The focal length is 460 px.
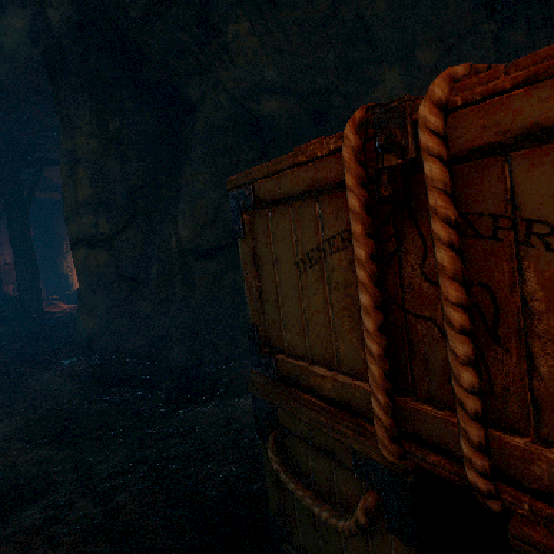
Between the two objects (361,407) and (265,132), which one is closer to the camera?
(361,407)

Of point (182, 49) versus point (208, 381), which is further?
point (182, 49)

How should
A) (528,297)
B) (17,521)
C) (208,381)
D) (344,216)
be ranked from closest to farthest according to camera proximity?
(528,297) → (344,216) → (17,521) → (208,381)

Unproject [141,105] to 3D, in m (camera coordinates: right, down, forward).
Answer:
(-2.02, -2.55, 6.66)

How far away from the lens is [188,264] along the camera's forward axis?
637cm

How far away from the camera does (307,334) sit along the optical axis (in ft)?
5.40

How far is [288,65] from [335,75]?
24.4 inches

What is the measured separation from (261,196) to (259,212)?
9cm

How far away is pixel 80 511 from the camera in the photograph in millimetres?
2568

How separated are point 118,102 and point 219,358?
12.8 ft

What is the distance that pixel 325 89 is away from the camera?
5902mm

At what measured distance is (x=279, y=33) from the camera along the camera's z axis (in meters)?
5.49

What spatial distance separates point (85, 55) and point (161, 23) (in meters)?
1.29

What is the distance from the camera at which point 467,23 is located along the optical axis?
483cm

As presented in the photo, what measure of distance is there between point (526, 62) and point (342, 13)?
5.27 meters

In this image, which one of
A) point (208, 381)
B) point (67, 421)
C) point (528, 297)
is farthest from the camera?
point (208, 381)

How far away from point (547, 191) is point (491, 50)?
16.1 ft

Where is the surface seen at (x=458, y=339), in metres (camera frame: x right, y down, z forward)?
(0.38, 0.13, 0.97)

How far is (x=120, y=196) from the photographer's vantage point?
6.53 m

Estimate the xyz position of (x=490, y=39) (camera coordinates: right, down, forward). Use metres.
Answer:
(2.23, -2.50, 4.76)

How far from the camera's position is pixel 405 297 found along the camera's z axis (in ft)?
3.91

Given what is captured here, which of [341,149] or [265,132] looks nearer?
[341,149]

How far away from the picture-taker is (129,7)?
5474 millimetres
